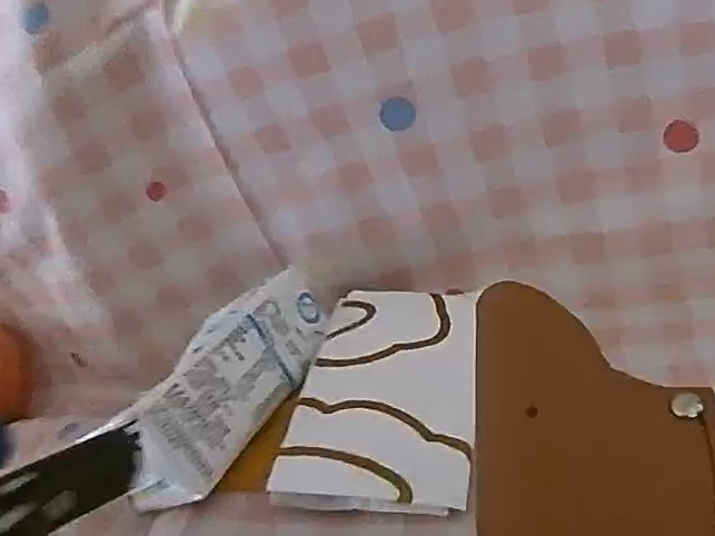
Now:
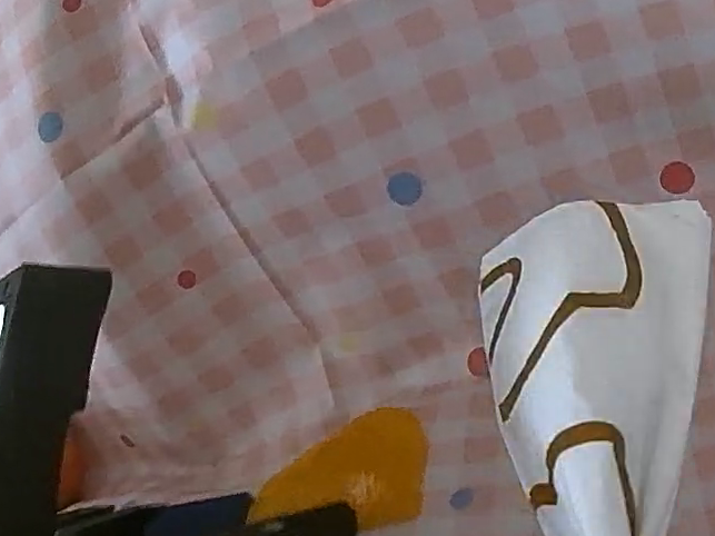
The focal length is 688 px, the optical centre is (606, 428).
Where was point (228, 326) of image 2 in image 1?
[192, 243]
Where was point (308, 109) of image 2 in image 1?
[307, 19]
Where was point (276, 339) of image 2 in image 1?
[241, 261]
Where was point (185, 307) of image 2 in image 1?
[149, 219]
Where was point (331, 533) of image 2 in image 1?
moved
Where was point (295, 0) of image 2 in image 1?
out of view
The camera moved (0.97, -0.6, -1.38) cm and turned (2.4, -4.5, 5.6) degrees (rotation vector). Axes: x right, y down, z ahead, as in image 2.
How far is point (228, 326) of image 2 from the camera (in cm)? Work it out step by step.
Match in image 1: (192, 243)
Lens distortion: too large to triangulate
Depth by eye ≈ 30.7 cm
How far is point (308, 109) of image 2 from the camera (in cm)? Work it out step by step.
Match in image 1: (307, 19)
Lens distortion: too large to triangulate
Depth by eye ≈ 24.4 cm
